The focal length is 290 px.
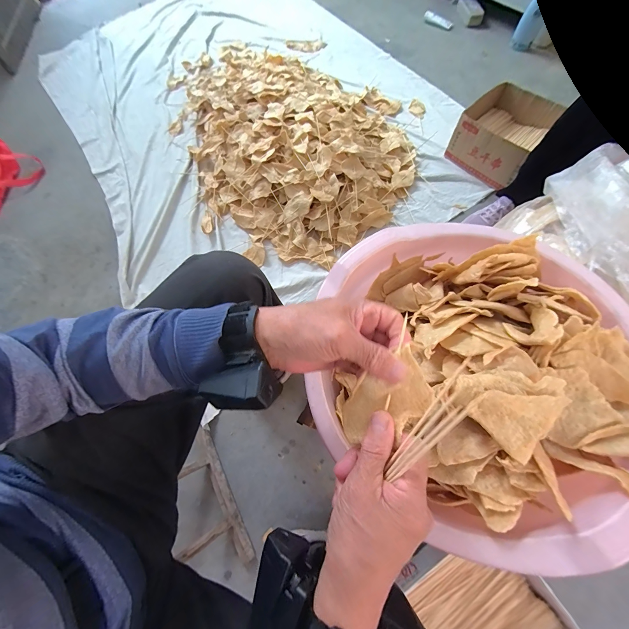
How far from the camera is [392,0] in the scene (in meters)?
1.366

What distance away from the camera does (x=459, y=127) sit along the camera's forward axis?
90.6cm

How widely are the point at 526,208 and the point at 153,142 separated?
1.265 meters

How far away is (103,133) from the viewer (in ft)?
3.619

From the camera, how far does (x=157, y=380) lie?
0.868ft

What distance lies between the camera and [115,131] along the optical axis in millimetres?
1103

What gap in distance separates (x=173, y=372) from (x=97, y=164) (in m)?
1.198

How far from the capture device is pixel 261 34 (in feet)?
4.277

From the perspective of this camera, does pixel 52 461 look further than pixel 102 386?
Yes

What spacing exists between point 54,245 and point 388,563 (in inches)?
49.32

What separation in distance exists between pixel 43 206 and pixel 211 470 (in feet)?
3.642

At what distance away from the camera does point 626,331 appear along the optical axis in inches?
12.57

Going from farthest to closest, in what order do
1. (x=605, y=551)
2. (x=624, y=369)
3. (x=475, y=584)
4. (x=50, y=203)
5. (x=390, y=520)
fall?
1. (x=50, y=203)
2. (x=475, y=584)
3. (x=624, y=369)
4. (x=605, y=551)
5. (x=390, y=520)

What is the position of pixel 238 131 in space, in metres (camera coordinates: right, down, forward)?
(-0.265, -0.640, 1.000)

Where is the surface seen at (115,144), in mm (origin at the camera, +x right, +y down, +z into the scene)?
(-756, -643, 1083)

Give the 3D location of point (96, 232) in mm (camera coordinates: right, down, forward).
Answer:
(-734, -277, 963)

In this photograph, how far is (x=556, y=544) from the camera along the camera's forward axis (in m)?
0.254

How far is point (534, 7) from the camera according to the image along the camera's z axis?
1077 mm

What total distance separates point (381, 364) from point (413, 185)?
3.017 feet

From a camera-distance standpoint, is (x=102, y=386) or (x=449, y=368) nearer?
(x=102, y=386)

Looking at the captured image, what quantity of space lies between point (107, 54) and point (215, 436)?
176.3 centimetres

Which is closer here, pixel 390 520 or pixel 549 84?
pixel 390 520

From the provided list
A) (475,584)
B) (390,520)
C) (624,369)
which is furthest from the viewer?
(475,584)
